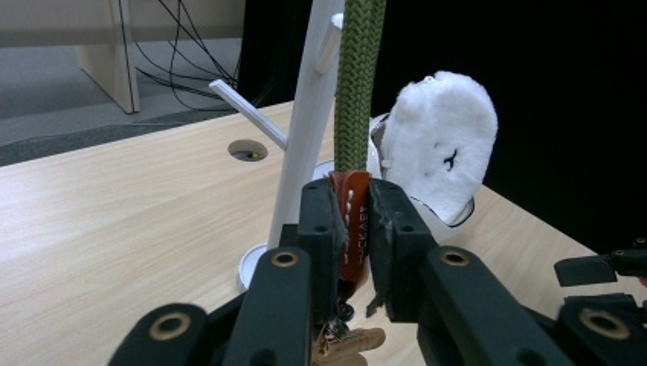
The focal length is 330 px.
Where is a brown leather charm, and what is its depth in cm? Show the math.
Pixel: (348, 180)
Edge pixels: (350, 171), (350, 296)
Size in pixels = 296 - 171 = 125 px
True size ≈ 3.7 cm
Depth = focal length × true size / size in pixels = 330 × 3.7 / 125 = 9.8 cm
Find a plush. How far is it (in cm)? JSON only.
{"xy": [441, 128], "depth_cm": 27.8}
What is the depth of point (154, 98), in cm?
163.9
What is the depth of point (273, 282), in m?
0.062
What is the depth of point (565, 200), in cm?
79.9
